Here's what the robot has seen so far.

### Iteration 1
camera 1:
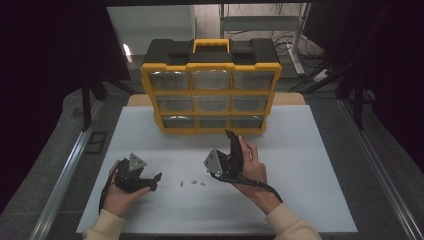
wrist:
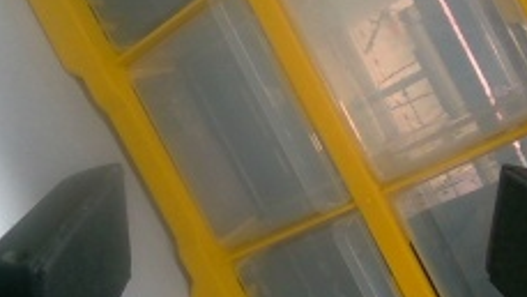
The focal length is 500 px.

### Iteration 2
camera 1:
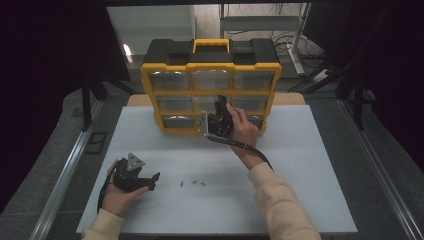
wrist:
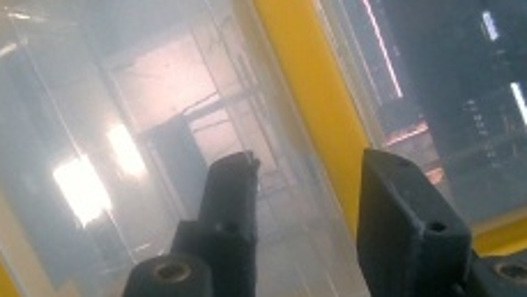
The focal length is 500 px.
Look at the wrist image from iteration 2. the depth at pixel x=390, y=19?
18.7 cm, roughly.
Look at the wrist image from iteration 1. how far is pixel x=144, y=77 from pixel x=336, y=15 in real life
Best guess: 10.9 cm.
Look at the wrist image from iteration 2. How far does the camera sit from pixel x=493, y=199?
Estimated at 18.6 cm.
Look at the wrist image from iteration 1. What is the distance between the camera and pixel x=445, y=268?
It's about 28.2 cm away.
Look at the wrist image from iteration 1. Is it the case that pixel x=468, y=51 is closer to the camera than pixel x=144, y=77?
Yes.
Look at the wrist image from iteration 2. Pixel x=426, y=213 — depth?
Maybe 7.6 cm.
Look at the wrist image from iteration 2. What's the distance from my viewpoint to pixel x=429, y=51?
18.7 cm.
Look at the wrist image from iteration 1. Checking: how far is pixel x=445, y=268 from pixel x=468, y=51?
Looks like 13.2 cm.
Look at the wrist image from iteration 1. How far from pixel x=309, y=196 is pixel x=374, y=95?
Just about 5.5 cm.
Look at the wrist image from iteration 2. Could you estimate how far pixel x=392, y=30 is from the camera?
It's roughly 18.7 cm from the lens.
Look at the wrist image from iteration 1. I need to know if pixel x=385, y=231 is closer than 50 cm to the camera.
Yes.
